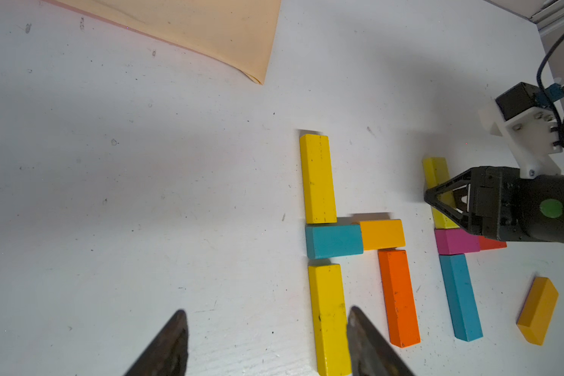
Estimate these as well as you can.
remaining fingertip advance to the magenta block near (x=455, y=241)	18.8 cm
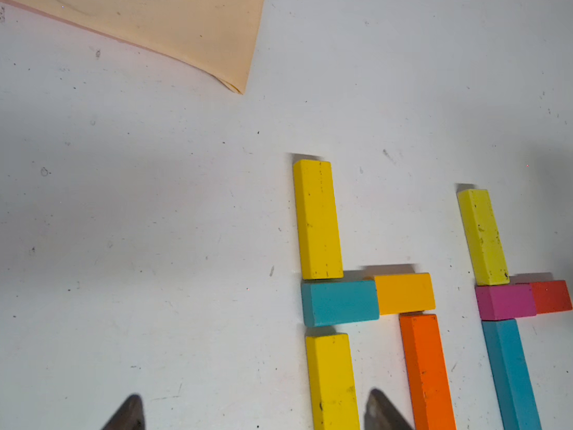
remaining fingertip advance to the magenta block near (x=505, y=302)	19.5 cm
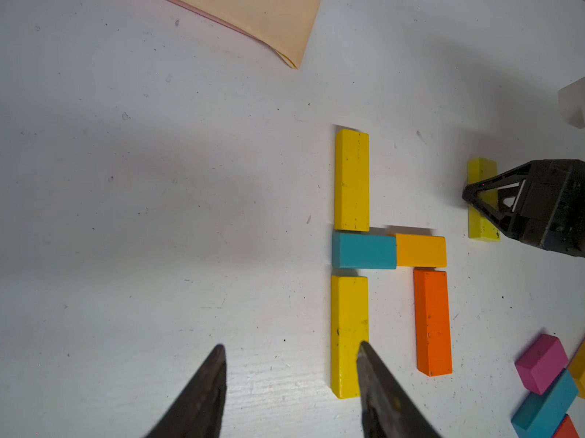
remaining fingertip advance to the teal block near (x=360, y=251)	12.1 cm
